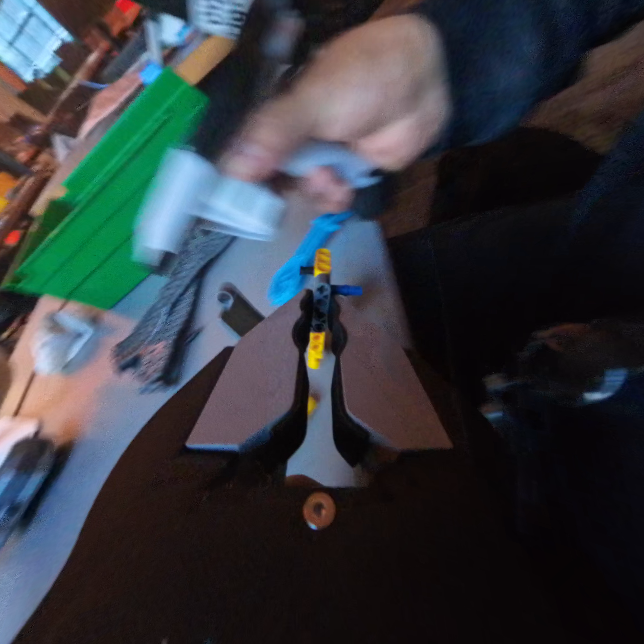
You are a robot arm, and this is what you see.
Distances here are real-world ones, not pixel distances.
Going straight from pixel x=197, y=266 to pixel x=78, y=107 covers 95 cm.
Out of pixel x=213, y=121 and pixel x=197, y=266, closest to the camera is pixel x=213, y=121.
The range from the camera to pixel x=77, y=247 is 31 cm.
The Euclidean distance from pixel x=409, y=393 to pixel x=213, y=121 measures 14 cm.
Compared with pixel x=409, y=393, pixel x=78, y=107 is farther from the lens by 71 cm.
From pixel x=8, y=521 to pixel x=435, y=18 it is 51 cm.
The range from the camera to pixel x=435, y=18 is 13 cm.
